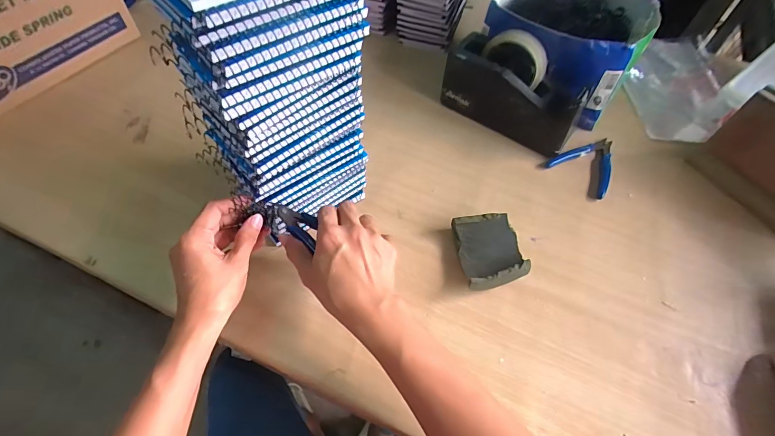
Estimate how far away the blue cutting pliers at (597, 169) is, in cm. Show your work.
Opposite edges: (540, 165), (612, 165)
Physical span across the line of sight ≈ 10.7 cm
Span in pixels = 612 - 540 = 72 px
Focal length ≈ 380 px
Depth = focal length · physical span / span in pixels = 380 · 10.7 / 72 = 56.5 cm
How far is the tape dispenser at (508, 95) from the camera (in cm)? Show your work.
Opposite edges: (446, 58), (568, 139)
Physical span across the line of sight ≈ 21.8 cm
Span in pixels = √((568 - 446)² + (139 - 58)²) = 146 px
Depth = focal length · physical span / span in pixels = 380 · 21.8 / 146 = 56.7 cm
